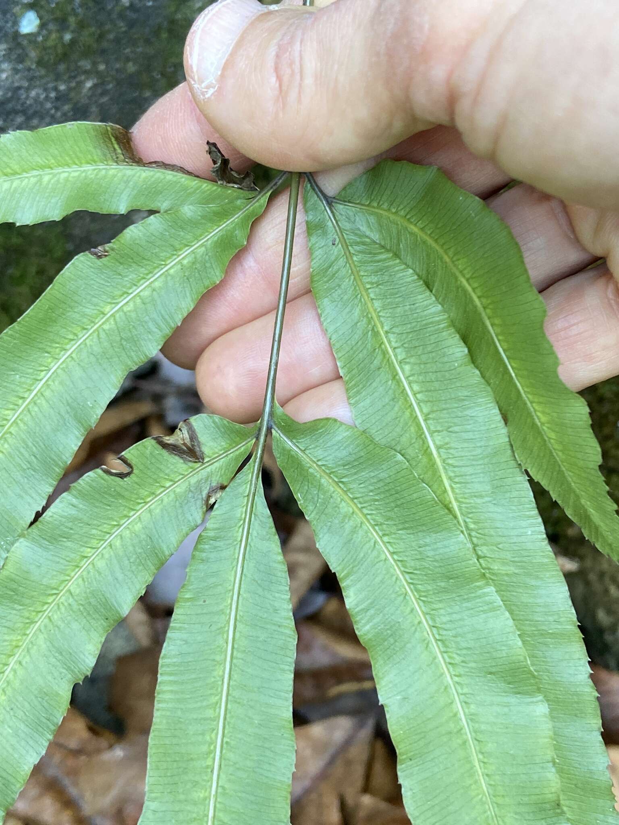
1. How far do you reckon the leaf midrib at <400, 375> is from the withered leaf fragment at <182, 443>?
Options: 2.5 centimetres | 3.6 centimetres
3.6 centimetres
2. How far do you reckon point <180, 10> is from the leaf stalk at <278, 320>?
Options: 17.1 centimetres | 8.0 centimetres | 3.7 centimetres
8.0 centimetres
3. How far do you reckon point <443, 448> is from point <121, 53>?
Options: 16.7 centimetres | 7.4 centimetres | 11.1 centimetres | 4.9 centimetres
11.1 centimetres
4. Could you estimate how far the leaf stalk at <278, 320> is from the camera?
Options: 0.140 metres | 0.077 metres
0.140 metres
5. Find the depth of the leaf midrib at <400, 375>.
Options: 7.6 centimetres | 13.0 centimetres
13.0 centimetres
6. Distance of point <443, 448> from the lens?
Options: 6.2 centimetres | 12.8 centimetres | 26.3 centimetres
12.8 centimetres
